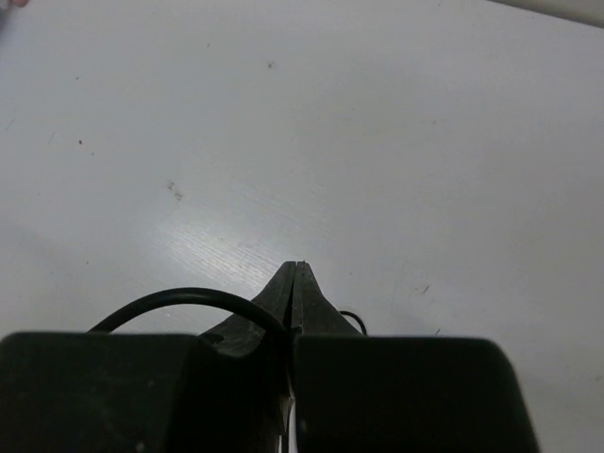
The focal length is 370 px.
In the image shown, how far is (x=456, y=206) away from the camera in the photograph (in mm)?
329

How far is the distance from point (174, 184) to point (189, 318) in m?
0.136

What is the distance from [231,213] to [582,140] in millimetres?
326

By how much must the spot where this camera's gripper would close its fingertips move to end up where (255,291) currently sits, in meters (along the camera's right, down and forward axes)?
(-0.045, 0.043, 0.191)

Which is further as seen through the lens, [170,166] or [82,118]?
[82,118]

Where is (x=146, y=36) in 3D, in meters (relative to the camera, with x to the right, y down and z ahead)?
(-0.193, -0.221, 0.433)

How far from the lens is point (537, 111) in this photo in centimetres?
33.7

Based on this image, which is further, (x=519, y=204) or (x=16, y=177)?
(x=16, y=177)

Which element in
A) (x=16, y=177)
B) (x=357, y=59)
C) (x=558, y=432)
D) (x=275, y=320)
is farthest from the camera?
(x=16, y=177)

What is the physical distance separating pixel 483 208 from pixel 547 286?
8.1cm

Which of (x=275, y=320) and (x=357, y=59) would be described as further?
(x=357, y=59)

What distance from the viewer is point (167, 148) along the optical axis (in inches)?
15.40

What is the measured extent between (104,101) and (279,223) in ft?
0.849

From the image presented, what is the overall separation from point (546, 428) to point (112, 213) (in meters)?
0.433

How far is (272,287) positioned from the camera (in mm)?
113

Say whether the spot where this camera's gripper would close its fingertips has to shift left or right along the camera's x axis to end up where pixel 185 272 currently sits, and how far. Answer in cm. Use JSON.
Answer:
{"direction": "left", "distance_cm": 11.4}

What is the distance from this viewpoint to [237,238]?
1.164ft

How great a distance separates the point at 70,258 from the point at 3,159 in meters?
0.159

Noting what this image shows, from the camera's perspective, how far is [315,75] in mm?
383

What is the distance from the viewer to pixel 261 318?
0.087 m

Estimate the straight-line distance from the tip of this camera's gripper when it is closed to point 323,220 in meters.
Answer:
0.198

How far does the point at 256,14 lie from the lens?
0.414 metres

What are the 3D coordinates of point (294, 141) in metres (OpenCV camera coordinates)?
(-0.015, -0.082, 0.369)

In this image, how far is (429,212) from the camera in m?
0.331

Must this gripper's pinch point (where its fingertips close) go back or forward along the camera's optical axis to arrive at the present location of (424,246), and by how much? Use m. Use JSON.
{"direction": "forward", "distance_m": 0.176}

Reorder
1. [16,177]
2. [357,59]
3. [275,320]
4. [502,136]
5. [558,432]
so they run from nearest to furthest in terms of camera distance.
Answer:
[275,320] → [558,432] → [502,136] → [357,59] → [16,177]

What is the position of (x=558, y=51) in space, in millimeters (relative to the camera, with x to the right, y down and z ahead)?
(235, -163, 347)
